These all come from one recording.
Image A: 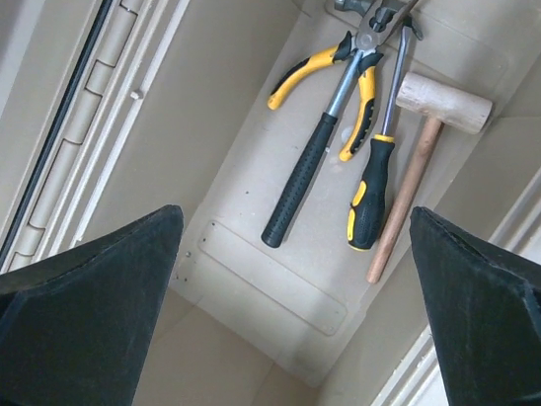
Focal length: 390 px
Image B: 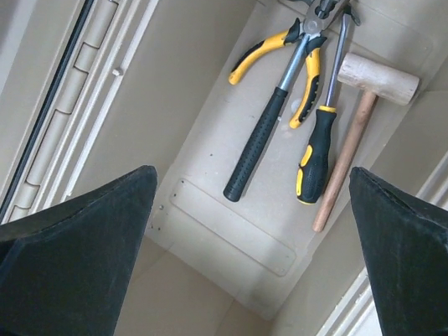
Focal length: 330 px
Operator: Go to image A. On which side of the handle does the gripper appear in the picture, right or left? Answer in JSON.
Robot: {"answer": "left"}
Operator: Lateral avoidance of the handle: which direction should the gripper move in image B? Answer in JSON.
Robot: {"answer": "left"}
